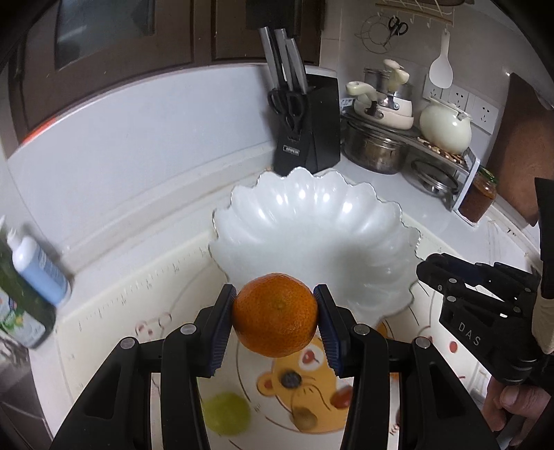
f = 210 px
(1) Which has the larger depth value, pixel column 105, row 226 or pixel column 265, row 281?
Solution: Pixel column 105, row 226.
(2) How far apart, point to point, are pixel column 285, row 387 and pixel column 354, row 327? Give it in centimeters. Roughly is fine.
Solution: 16 cm.
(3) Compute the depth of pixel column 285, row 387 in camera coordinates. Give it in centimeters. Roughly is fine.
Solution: 18 cm.
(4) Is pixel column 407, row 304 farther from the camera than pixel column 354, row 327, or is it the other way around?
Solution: Pixel column 407, row 304.
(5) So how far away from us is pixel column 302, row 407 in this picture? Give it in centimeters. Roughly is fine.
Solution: 17 cm.
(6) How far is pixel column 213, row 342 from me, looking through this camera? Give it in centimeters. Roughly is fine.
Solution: 7 cm.
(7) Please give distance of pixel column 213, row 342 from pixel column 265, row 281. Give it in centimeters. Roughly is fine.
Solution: 4 cm.
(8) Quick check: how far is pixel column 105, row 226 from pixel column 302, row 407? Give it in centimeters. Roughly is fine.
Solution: 40 cm.
